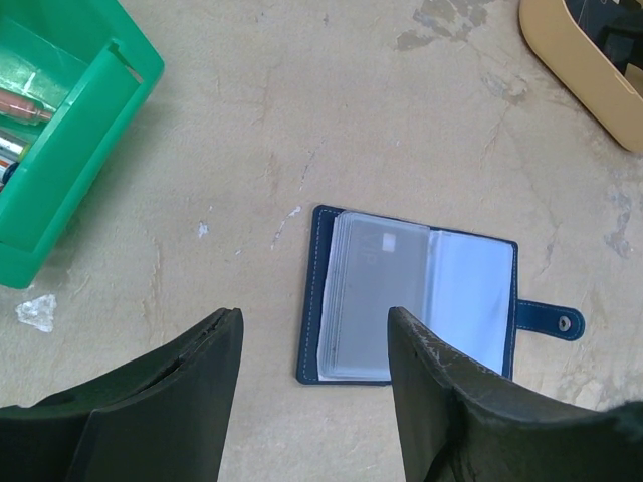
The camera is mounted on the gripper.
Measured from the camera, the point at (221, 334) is 118 millimetres away.
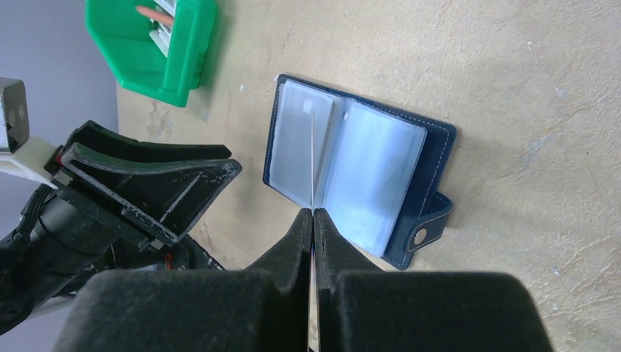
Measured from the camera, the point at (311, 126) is 248 millimetres away.
